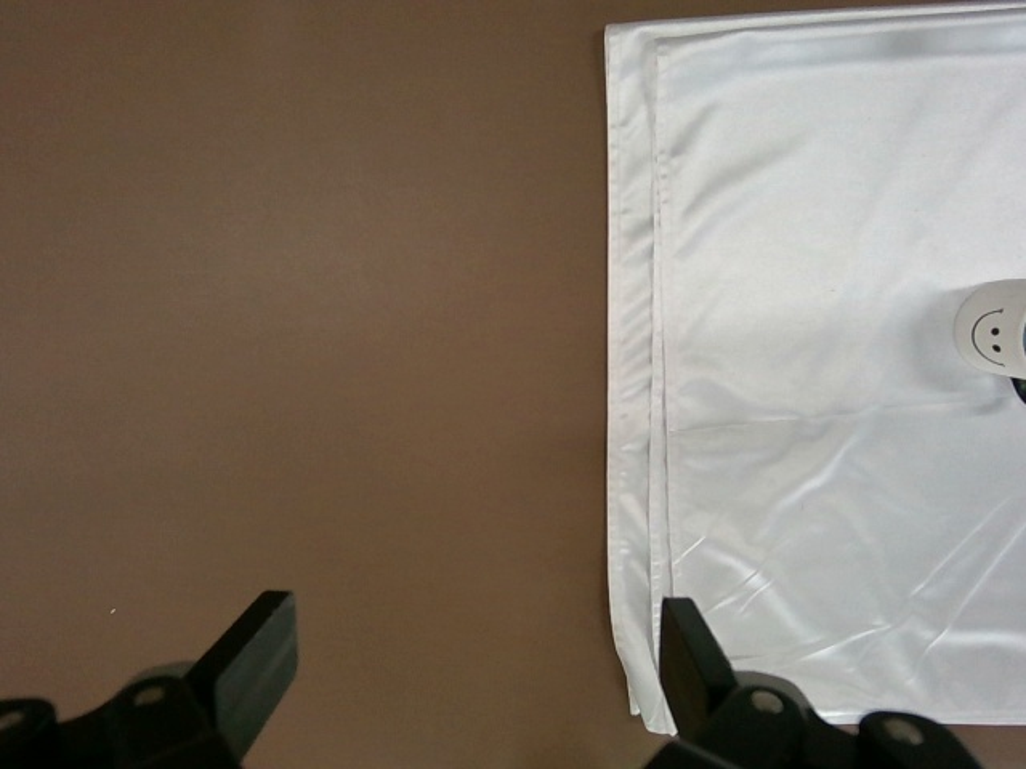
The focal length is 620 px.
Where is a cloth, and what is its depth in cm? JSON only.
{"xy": [800, 241], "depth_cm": 57.5}
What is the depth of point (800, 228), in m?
0.573
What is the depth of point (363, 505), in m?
0.620
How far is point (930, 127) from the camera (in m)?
0.557
